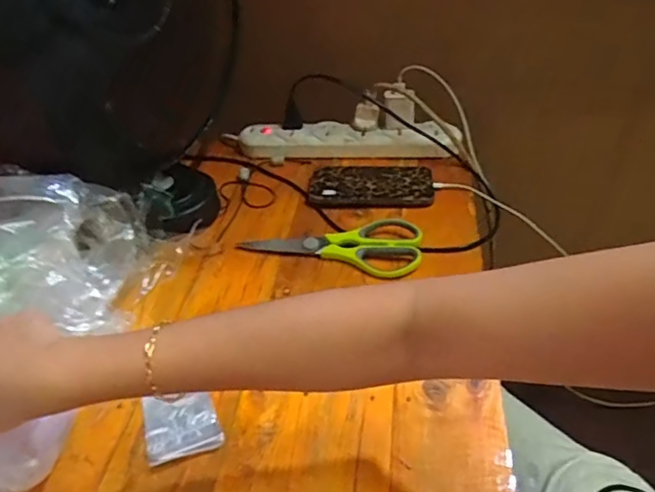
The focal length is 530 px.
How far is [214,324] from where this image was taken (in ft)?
1.077

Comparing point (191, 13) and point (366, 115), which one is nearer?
point (191, 13)

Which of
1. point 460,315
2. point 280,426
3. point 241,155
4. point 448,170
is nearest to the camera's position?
point 460,315

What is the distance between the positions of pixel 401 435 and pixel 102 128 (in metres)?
0.451

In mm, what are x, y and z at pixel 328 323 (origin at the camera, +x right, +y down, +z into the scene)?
(1, 45, 313)

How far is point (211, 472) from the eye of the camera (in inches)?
15.90

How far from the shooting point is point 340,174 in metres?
0.676

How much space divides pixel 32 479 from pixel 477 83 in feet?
2.480

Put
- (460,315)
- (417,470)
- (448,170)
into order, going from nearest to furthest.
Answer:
(460,315), (417,470), (448,170)

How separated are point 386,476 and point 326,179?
380mm

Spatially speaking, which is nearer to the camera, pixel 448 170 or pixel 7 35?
pixel 7 35

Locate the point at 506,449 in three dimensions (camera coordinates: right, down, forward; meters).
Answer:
(0.135, 0.152, 0.391)

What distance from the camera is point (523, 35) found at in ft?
2.102

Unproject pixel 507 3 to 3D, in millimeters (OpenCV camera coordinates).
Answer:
(202, -272, 584)

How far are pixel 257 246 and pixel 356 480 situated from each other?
0.285 m

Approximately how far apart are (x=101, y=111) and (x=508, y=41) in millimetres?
496

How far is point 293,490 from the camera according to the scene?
1.266 feet

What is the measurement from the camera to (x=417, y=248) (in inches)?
22.01

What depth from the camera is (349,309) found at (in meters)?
0.308

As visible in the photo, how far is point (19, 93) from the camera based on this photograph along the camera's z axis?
22.23 inches

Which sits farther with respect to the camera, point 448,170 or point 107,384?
point 448,170

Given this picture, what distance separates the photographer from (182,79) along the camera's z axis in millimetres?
603

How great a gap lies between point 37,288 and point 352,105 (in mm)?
431
